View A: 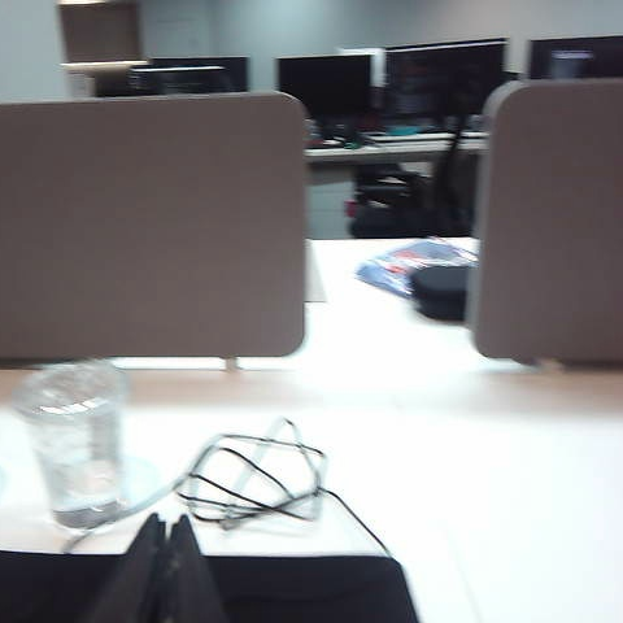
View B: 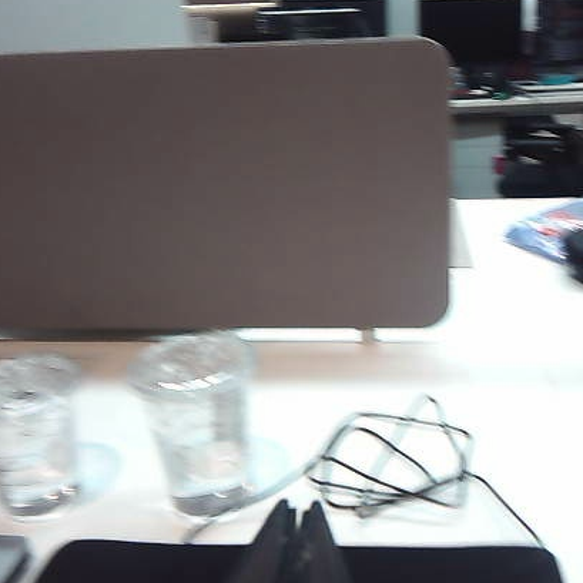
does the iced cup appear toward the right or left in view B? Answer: left
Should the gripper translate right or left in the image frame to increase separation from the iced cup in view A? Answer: right
